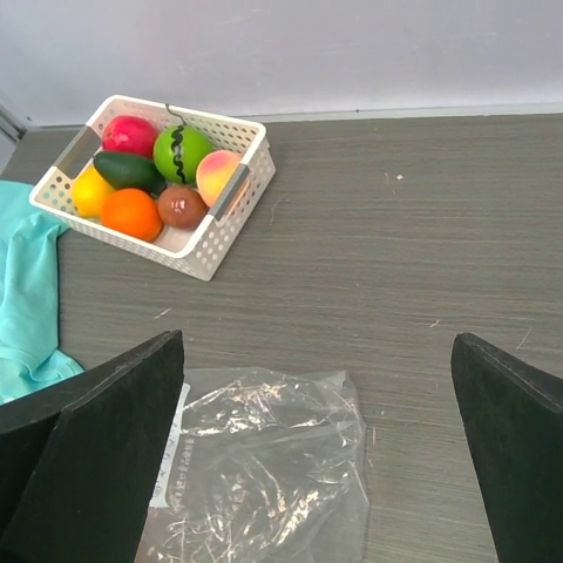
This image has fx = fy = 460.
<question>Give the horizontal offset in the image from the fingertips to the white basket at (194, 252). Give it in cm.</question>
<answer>It's 14.7 centimetres left.</answer>
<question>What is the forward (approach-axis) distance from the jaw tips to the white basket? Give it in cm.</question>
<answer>About 29.3 centimetres along the axis.</answer>
